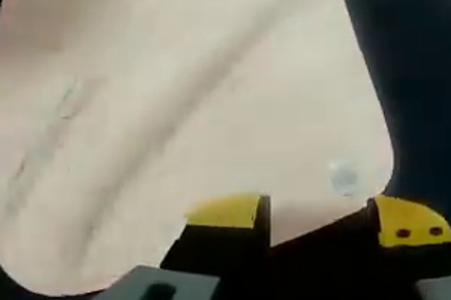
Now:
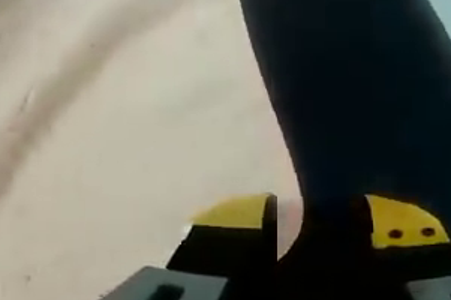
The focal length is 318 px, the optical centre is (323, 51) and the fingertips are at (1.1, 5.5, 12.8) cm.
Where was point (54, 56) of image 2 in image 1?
[195, 45]
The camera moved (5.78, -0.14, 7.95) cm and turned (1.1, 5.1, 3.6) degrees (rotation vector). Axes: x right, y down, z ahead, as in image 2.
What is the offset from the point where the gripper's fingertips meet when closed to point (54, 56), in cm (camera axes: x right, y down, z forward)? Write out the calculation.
In image 1: (195, 45)
Lens distortion: too large to triangulate
Depth ≈ 14.6 cm
Right of the camera ≈ -16.8 cm
Down from the camera ≈ 0.3 cm
From the fingertips = (right, down, depth) - fingertips = (-16.8, 0.3, 14.6) - (1.1, 5.5, 12.8) = (-17.9, -5.2, 1.8) cm
Between the fingers? no
